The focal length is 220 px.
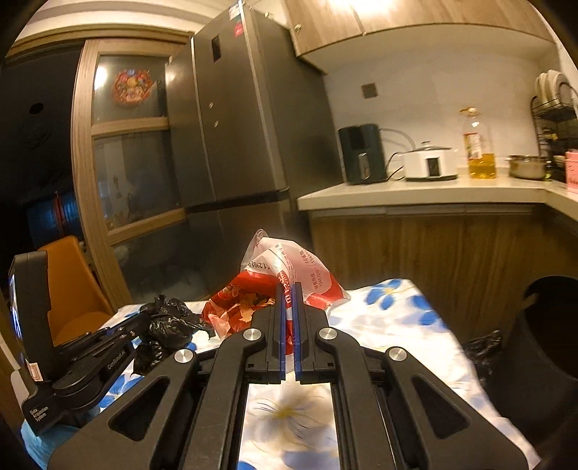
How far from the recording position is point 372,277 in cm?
83.4

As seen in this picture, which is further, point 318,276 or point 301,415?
point 301,415

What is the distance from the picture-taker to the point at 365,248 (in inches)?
32.08

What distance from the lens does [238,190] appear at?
0.90 metres

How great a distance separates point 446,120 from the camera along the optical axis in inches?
33.78

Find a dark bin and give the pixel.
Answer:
(549, 344)

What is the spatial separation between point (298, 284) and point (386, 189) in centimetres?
71.8

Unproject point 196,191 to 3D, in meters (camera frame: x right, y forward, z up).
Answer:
(-0.475, 1.079, 0.234)

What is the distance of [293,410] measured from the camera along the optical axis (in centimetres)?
19.5

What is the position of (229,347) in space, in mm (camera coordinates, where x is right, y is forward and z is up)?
(-21, 70, -39)

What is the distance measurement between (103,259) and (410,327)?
1258 mm

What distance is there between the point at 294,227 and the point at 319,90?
33.69 inches

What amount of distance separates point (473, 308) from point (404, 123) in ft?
3.27

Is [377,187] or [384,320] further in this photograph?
[377,187]

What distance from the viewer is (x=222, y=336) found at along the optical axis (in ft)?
0.43

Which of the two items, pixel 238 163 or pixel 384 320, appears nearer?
pixel 384 320

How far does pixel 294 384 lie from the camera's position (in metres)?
0.23

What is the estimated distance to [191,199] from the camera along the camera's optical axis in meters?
1.12
